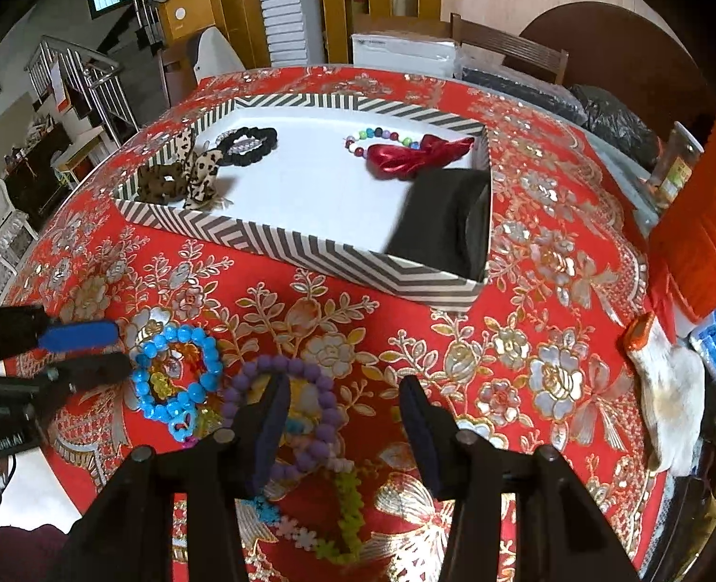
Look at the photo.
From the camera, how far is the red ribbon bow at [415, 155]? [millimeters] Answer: 231
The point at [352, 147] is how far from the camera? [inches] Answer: 10.3
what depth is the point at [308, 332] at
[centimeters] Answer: 16.6
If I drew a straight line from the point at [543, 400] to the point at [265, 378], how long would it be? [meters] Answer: 0.167
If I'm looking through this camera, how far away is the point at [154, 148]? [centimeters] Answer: 33.2
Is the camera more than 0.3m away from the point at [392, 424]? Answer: no
